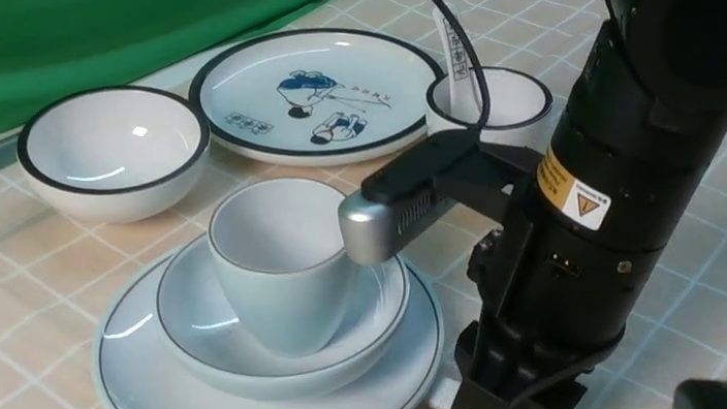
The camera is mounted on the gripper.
Pixel (606, 158) is it farther from camera than pixel (149, 189)?
A: No B: Yes
-> A
Pixel (692, 168) is it farther from camera than pixel (317, 306)?
A: No B: Yes
-> A
Pixel (189, 337) is it farther from camera than pixel (189, 32)?
A: Yes B: No
-> B
Pixel (187, 255): more than 8 in from the lens or not?
A: Yes B: No
-> A
